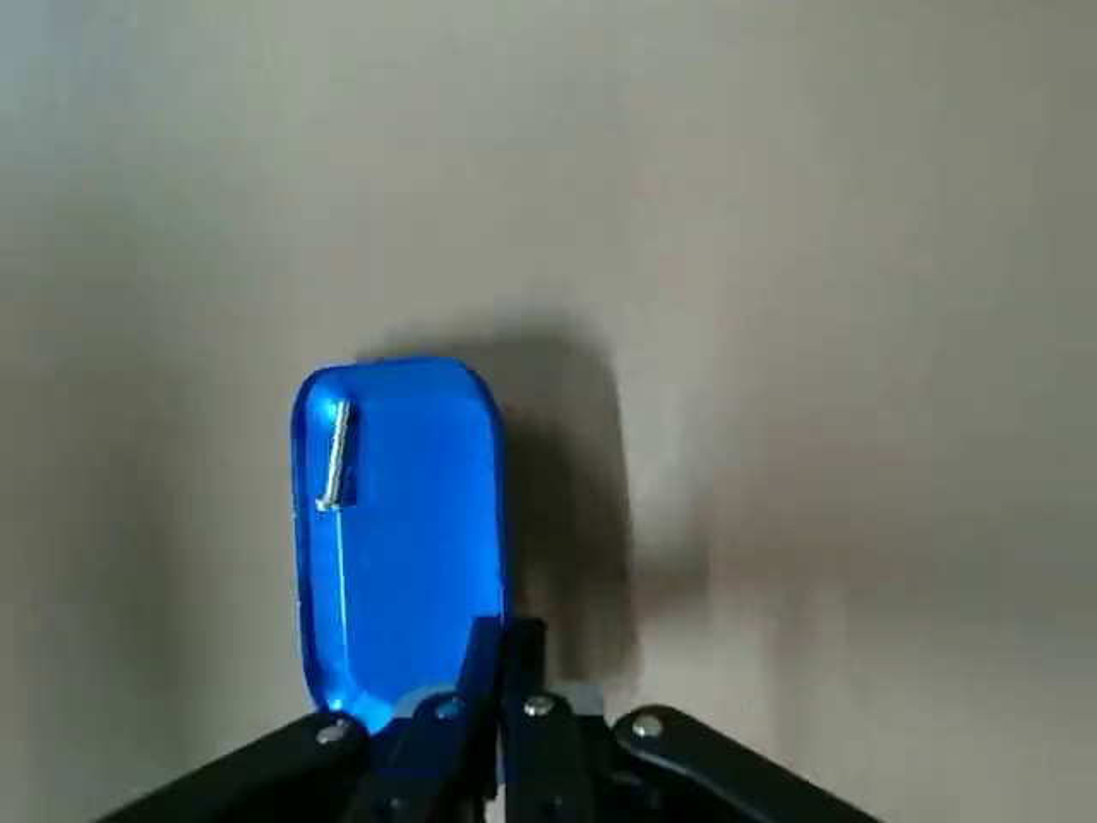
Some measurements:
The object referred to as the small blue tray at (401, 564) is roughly 84 mm long.
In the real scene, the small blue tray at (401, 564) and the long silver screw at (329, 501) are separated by 24 mm, point to point.
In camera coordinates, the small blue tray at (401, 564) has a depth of 168 mm.
